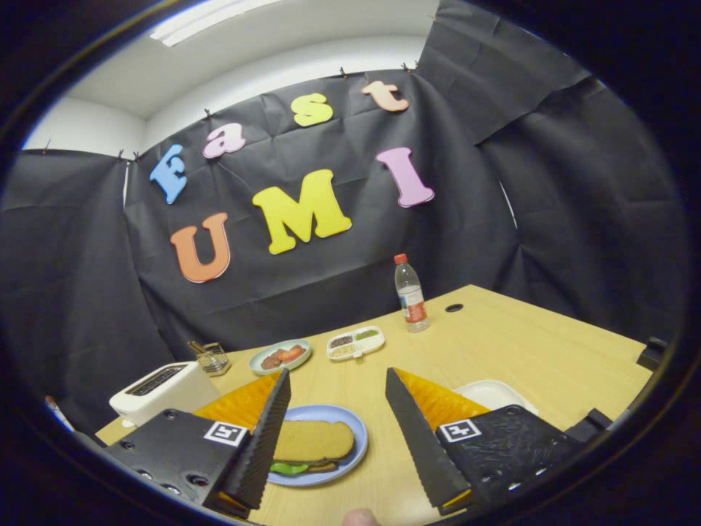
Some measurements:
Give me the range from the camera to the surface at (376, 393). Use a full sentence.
The camera sees the surface at (376, 393) at a depth of 36.6 cm.
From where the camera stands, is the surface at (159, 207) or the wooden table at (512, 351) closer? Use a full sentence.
Looking at the surface at (159, 207) and the wooden table at (512, 351), what sits nearer the lens is the wooden table at (512, 351).
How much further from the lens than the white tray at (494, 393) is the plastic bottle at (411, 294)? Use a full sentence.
With the white tray at (494, 393) set to zero depth, the plastic bottle at (411, 294) sits at 34.2 cm.
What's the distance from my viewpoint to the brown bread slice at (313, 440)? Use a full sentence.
The depth of the brown bread slice at (313, 440) is 23.4 cm.
